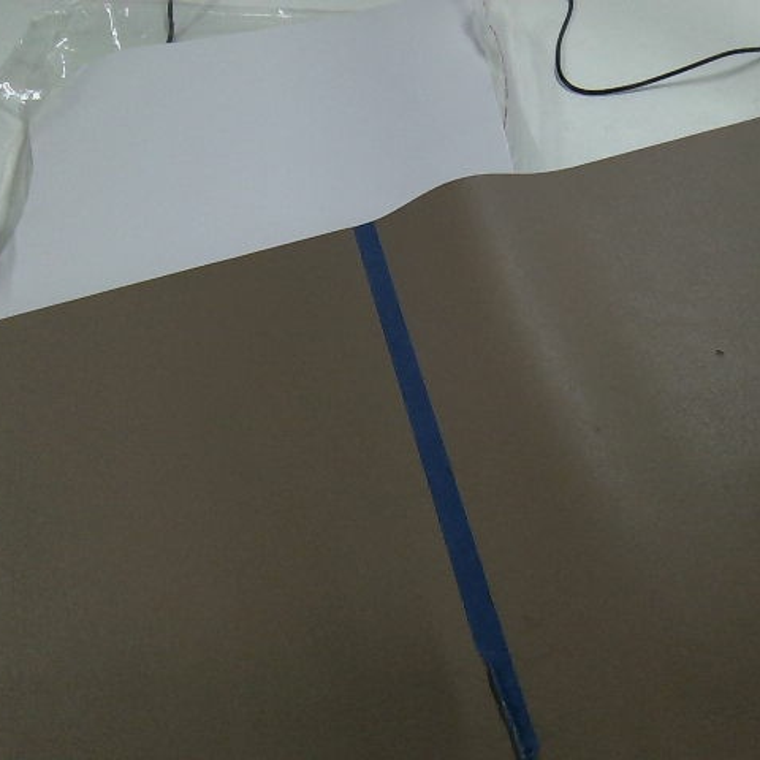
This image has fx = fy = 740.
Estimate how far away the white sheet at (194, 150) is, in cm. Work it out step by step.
Actual size ≈ 33.0 cm
Endpoints: (30, 193), (488, 73)
Size in pixels = √((488 - 30)² + (193 - 73)²) = 473 px
Distance = focal length · actual size / size in pixels = 740 · 33.0 / 473 = 51.6 cm
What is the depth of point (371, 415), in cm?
29.1
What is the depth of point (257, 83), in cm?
54.5
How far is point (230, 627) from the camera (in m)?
0.25
